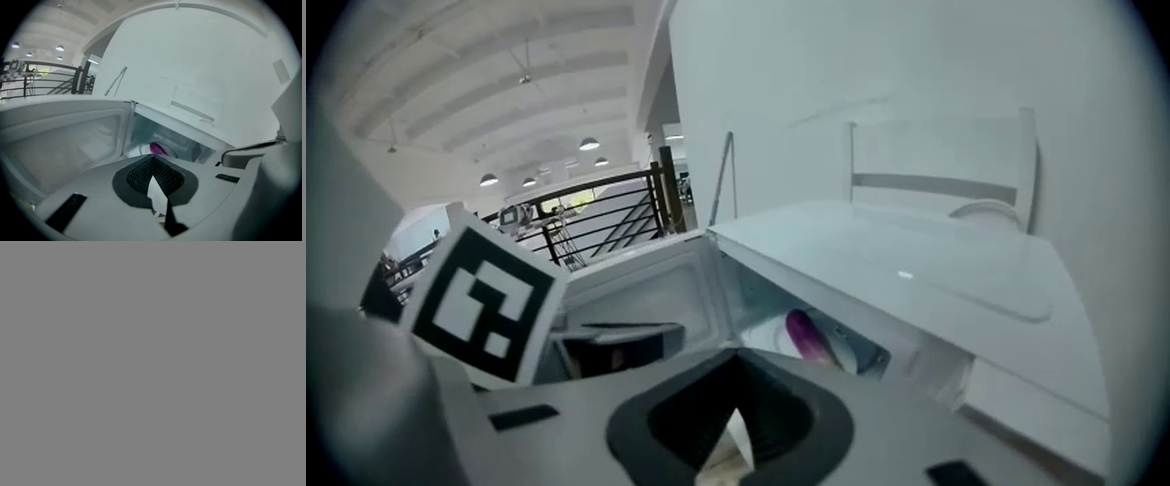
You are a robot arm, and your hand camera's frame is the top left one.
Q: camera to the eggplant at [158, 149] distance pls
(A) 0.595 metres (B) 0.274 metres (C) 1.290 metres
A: (B)
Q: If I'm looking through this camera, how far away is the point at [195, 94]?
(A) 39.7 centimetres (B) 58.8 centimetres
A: (A)
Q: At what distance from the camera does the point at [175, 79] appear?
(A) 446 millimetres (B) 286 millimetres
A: (A)
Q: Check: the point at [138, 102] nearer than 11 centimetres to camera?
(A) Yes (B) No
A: (B)
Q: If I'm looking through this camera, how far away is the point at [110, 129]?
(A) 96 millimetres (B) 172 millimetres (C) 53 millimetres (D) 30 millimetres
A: (B)
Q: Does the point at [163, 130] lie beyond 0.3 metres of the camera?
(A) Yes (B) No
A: (A)
